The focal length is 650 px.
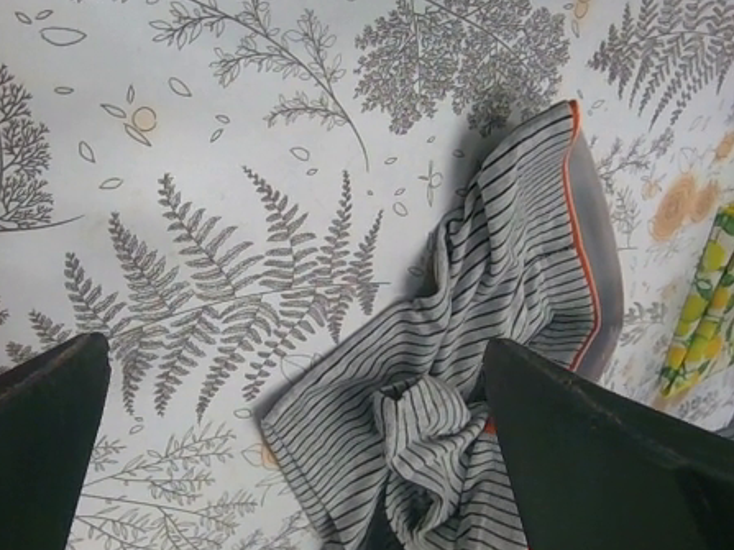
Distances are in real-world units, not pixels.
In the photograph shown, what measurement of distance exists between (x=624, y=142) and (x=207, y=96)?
24.8 cm

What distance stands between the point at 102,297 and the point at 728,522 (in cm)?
17.7

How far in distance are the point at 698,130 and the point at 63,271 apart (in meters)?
0.373

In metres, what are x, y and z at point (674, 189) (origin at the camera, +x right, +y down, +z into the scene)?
(0.190, -0.053, 0.419)

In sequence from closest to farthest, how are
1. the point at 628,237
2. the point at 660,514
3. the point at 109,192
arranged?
the point at 660,514 → the point at 109,192 → the point at 628,237

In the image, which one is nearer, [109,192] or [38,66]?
[38,66]

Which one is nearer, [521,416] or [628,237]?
[521,416]

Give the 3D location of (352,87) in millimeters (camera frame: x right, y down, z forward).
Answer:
(-5, -66, 226)

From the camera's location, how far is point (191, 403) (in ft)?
0.787

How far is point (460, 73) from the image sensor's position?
25.7 centimetres

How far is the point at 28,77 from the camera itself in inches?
6.22

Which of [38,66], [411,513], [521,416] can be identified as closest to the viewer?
[521,416]

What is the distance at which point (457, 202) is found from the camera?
290 millimetres

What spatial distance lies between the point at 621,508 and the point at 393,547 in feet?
0.919

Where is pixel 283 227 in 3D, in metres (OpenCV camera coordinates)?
(-0.031, -0.017, 0.233)

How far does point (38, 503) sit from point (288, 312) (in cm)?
15.0

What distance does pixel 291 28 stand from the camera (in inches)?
7.93

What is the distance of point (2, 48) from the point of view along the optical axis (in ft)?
0.497

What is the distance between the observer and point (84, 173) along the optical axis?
17.8 cm

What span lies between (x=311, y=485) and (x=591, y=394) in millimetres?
220

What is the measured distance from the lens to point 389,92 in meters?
0.238

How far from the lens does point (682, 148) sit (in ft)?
1.319

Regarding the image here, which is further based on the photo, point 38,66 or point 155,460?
point 155,460
